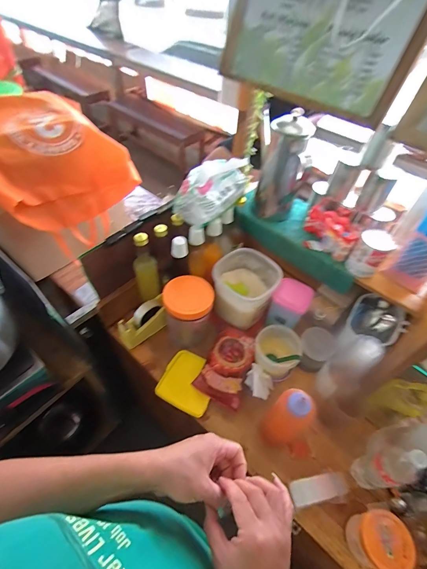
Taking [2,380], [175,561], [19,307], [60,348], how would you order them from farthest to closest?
[19,307] > [60,348] > [2,380] > [175,561]

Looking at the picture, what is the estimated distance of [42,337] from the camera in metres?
0.83

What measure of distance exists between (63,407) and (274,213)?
1.24 metres

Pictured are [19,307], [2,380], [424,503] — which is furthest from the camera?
[19,307]

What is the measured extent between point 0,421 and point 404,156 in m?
1.16

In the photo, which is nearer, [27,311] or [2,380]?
[2,380]

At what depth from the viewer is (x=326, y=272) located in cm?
78.8

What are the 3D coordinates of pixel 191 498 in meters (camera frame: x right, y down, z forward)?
(-0.027, 0.260, 0.352)

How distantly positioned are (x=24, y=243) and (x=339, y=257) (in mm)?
1001

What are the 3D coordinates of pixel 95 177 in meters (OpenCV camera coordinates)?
(-0.386, -0.352, 0.947)

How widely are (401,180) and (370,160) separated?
3.41 inches

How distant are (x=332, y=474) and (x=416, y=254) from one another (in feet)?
1.75

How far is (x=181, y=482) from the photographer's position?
0.35m

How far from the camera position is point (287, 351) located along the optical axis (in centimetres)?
76.7

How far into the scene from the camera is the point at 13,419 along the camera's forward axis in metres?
0.76

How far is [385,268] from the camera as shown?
719mm

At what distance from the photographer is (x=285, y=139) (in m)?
0.70

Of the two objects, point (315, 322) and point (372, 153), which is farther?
point (315, 322)

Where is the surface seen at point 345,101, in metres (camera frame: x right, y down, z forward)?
(0.232, -0.322, 0.508)

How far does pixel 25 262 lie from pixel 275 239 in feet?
2.90

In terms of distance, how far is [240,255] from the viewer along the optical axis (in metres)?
0.83

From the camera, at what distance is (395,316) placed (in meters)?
0.73

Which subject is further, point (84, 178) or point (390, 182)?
point (84, 178)
